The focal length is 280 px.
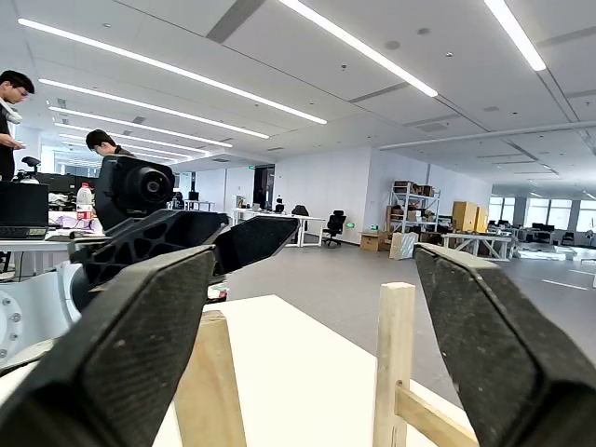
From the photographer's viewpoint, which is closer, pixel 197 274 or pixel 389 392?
pixel 197 274

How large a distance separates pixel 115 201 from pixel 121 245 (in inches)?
1.26

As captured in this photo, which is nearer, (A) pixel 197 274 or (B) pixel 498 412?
(B) pixel 498 412

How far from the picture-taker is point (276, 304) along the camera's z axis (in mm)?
764

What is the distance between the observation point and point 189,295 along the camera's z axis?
0.265 ft

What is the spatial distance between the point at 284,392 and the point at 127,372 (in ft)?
1.390

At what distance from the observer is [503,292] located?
0.200 feet

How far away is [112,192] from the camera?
175mm

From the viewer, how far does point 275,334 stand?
60.2 centimetres

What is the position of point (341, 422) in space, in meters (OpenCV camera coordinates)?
(0.043, 0.244, 0.374)

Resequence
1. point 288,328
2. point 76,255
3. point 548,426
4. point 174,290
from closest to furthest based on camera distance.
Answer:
1. point 548,426
2. point 174,290
3. point 76,255
4. point 288,328

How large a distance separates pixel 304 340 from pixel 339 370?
0.113 m

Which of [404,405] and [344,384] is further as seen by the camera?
[344,384]

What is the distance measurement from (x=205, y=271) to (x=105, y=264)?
11.3 centimetres

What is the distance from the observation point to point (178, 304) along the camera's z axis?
0.075 meters

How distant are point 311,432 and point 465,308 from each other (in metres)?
0.371

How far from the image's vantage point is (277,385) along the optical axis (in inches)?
17.50

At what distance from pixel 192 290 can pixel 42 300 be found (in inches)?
6.35

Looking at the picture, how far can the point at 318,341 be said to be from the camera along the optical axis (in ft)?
1.896

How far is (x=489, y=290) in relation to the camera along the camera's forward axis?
0.204 ft

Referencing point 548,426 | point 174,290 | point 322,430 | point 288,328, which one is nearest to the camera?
point 548,426

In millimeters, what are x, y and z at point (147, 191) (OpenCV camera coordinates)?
(-102, -29, 178)

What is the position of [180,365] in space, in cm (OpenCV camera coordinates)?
(-3.5, 3.5, 7.7)
